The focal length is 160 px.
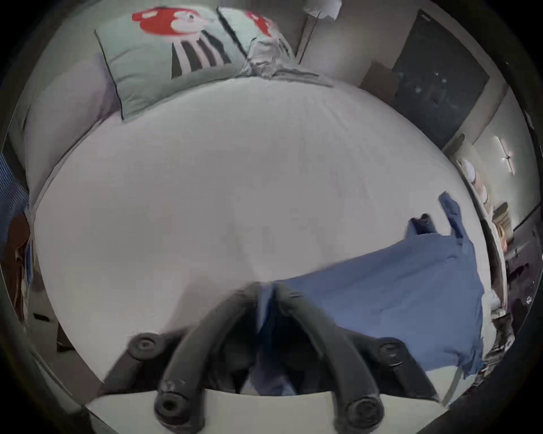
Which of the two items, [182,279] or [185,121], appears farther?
[185,121]

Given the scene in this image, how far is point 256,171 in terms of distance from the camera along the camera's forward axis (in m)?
0.174

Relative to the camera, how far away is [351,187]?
0.619 feet

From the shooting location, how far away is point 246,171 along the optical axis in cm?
17.1

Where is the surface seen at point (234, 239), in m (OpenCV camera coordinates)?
(-0.031, 0.019, 0.133)

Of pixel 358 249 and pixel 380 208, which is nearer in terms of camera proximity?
pixel 358 249

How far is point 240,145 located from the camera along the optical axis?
7.56 inches

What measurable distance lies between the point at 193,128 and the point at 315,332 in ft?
0.885

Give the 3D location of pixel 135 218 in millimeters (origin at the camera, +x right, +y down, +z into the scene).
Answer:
(-136, 2, 123)

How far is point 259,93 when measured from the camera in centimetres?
30.1

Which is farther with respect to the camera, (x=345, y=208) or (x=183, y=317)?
(x=345, y=208)

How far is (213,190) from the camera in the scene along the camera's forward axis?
0.153 meters

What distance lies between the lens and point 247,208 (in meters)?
0.149

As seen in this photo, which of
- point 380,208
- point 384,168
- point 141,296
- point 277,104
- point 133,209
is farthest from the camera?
point 277,104

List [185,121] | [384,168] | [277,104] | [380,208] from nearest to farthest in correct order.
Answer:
1. [380,208]
2. [185,121]
3. [384,168]
4. [277,104]

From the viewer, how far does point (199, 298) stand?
0.105 m

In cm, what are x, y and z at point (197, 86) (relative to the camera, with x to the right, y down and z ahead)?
(-18.1, -32.0, 28.0)

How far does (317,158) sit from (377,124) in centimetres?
36.0

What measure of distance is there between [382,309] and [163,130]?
0.383 meters

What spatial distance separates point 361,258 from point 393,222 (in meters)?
0.084

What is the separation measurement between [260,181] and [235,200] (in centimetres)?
3.5

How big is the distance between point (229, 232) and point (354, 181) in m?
0.172

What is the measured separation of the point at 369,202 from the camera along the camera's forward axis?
184 millimetres
